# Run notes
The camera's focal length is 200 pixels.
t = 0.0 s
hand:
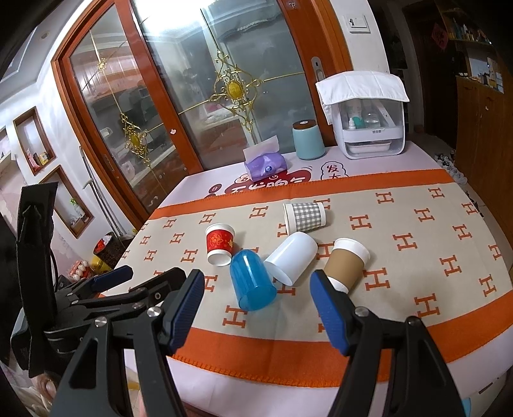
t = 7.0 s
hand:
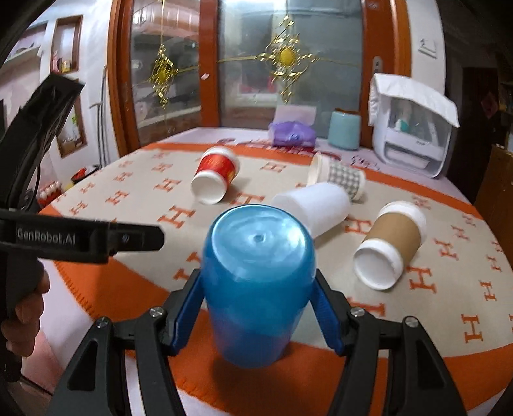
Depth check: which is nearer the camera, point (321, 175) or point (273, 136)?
point (321, 175)
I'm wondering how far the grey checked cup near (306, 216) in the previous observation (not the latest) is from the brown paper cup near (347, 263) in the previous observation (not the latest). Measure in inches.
5.9
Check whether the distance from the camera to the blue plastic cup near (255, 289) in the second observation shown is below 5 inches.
yes
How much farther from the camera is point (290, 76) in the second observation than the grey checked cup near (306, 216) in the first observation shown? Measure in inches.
10.3
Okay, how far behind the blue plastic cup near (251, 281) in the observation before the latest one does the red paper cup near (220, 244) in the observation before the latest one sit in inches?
4.4
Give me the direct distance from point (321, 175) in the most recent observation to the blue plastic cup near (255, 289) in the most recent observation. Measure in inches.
9.7
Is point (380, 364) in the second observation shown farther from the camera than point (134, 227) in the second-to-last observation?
no
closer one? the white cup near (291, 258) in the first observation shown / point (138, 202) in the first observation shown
white cup near (291, 258) in the first observation shown
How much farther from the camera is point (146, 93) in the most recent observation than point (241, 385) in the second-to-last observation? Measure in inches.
29.0
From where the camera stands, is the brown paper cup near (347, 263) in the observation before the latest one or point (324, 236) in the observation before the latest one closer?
brown paper cup near (347, 263) in the observation before the latest one
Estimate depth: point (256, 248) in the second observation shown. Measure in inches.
3.6
